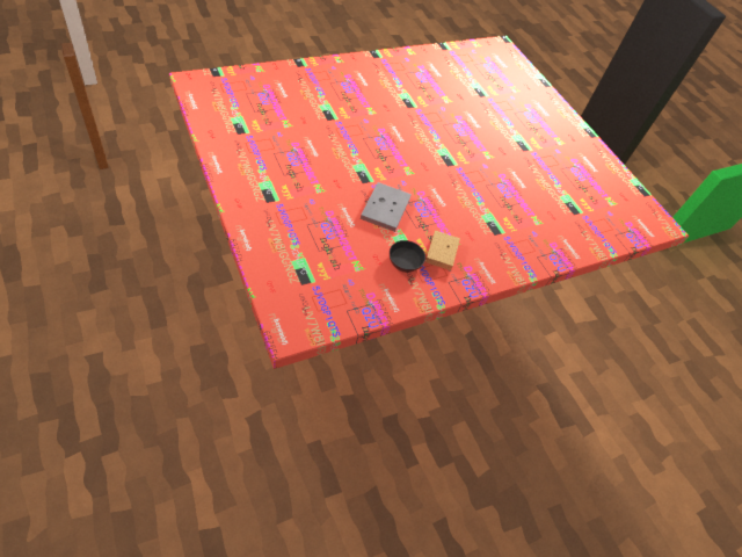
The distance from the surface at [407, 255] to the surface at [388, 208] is 11.4 cm.
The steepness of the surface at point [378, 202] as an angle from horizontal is 2°.
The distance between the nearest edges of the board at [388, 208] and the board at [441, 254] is 7.0 cm.
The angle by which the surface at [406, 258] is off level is 0°.
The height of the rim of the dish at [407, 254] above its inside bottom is 1.5 cm.
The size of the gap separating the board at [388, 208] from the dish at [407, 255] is 3.7 cm.
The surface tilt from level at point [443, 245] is 1°.
